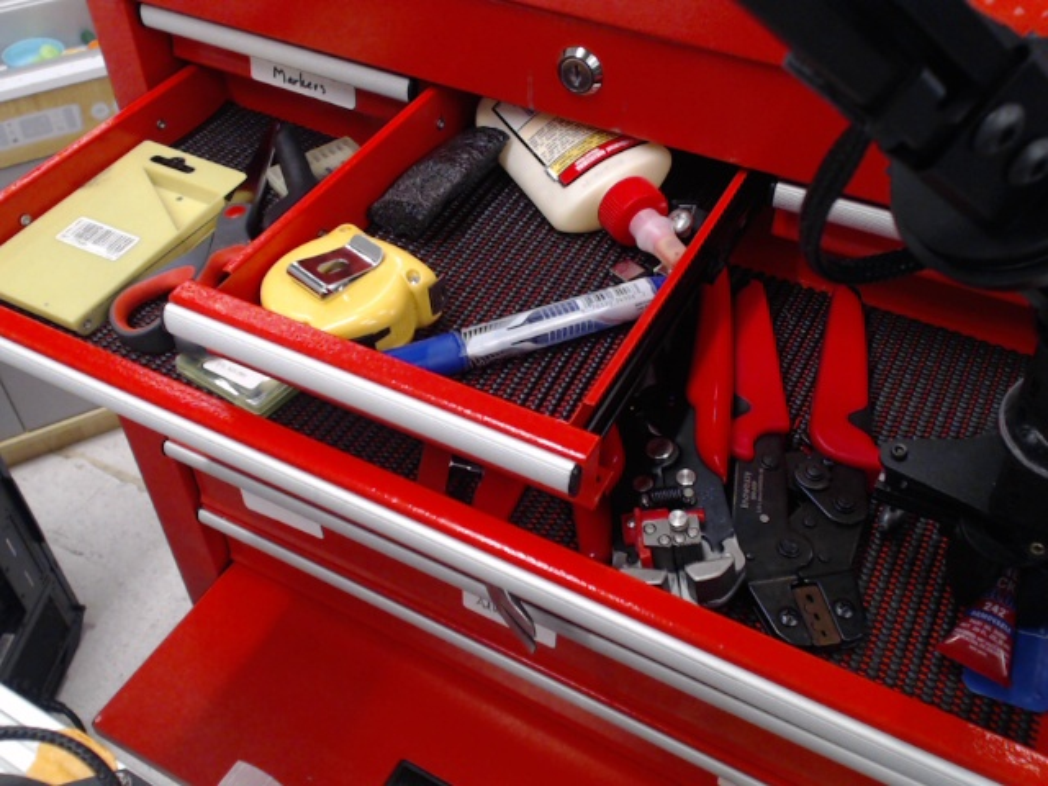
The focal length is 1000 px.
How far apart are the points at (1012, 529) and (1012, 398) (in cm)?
5.0
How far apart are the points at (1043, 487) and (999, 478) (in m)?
0.013
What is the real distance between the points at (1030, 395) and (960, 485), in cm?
5.5
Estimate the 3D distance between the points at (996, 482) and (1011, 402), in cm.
3.0
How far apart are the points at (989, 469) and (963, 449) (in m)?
0.010
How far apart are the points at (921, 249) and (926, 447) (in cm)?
16.7
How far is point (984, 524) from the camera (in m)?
0.338
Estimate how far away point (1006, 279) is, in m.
0.178
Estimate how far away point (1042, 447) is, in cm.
28.2
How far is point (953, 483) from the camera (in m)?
0.330
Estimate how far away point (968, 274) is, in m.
0.183
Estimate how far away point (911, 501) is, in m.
0.349
